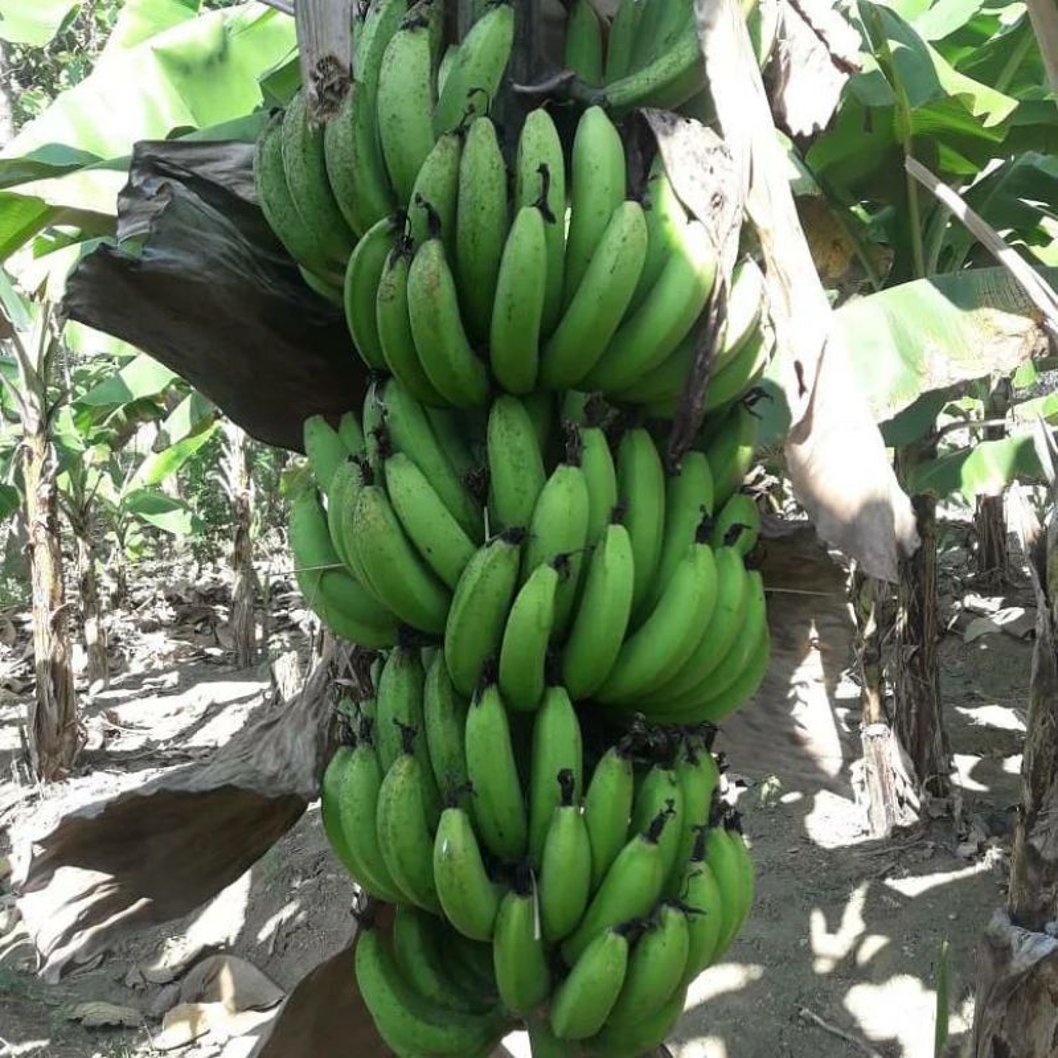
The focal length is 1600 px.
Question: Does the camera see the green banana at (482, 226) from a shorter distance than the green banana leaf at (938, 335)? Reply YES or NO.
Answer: YES.

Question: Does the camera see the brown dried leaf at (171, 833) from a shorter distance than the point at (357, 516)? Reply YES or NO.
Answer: NO.

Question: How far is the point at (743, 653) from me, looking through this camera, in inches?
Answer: Around 51.3 inches.

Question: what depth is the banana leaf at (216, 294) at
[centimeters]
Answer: It's roughly 134.7 centimeters from the lens.

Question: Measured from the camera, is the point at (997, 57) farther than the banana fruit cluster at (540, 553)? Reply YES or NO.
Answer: YES.

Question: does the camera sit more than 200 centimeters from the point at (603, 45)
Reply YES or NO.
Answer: NO.

